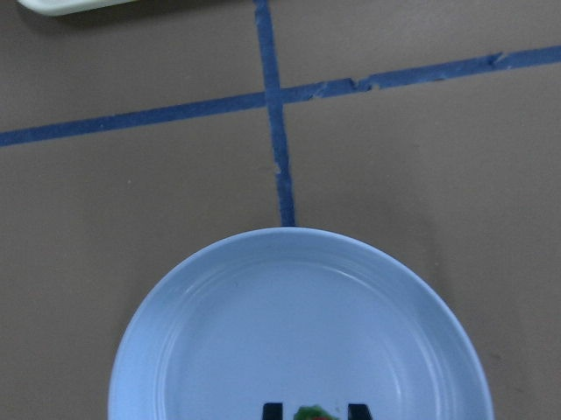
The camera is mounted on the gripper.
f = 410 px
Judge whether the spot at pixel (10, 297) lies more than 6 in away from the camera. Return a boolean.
True
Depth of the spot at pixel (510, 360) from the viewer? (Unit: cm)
22.3
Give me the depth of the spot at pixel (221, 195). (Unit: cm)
24.9
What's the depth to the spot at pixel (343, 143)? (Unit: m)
0.241
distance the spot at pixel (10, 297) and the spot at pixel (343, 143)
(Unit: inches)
9.3
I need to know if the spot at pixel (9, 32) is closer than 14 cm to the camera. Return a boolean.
False
